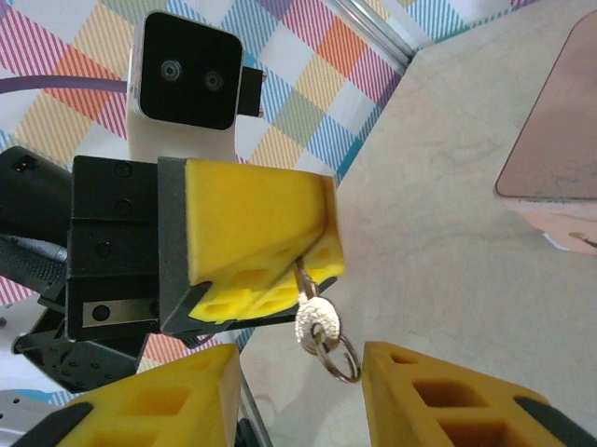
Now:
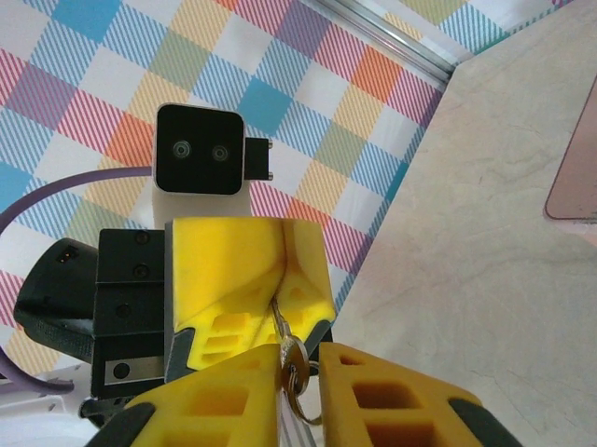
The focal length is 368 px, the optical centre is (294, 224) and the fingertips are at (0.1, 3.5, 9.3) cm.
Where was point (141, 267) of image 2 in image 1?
[123, 203]
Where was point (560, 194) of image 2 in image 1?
[509, 173]
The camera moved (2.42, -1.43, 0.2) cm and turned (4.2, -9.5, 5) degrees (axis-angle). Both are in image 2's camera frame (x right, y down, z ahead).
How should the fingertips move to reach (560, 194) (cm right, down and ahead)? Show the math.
In image 1: (509, 173)
Lens distortion: small
Without the rotation = (509, 173) rotated by (-4.2, 9.5, -5) degrees = (593, 172)
Shift in x = 593 - 560 = 33 px
Pixels from centre = 593 - 294 = 299 px
Depth = (focal length × move right - pixels from centre × move ahead) / shift = (368 × 2.42 - 299 × 0.2) / 33 = (890.56 - 59.8) / 33 = 830.76 / 33 = 25.2 cm
Right of the camera ≈ 18.5 cm
Down from the camera ≈ -2.1 cm
From the fingertips = (right, down, depth) - fingertips = (18.5, -2.1, 25.2) - (0.1, 3.5, 9.3) = (18.4, -5.6, 15.9) cm
Would closing now pinch that exact spot? no
